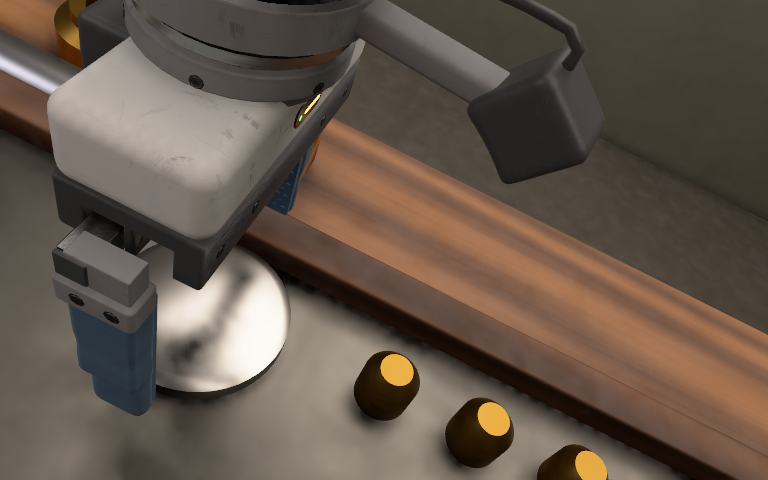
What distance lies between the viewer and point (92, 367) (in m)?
0.21

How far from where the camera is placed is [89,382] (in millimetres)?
272

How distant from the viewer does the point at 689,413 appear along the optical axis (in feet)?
1.31

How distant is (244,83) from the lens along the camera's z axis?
0.16 metres

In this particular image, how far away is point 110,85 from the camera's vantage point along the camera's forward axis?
15.3 centimetres

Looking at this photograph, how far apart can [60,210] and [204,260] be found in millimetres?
45

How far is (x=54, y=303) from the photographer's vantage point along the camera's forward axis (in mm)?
289

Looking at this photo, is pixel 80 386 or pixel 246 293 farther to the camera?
pixel 246 293

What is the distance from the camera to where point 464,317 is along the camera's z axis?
0.33 m

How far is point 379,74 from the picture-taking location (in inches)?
74.37

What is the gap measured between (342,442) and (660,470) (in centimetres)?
17.2

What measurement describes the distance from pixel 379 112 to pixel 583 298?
1410 millimetres

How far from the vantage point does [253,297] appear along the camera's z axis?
309mm

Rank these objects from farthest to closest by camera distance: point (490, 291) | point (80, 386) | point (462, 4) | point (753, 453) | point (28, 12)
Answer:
point (462, 4), point (28, 12), point (490, 291), point (753, 453), point (80, 386)

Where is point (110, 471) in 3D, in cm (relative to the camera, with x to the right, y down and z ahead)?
(-11.0, 9.3, 25.3)

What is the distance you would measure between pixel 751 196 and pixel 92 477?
85.31 inches

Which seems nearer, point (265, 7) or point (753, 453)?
point (265, 7)

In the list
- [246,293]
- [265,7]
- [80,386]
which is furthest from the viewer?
[246,293]

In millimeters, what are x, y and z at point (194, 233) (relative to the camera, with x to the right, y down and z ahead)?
(-49, -2, 160)

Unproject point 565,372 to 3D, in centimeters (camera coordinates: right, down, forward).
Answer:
(9.5, 6.9, 32.8)

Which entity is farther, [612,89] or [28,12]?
[612,89]

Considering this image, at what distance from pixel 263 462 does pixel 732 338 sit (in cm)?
35.6

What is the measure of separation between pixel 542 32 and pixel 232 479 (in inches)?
72.23
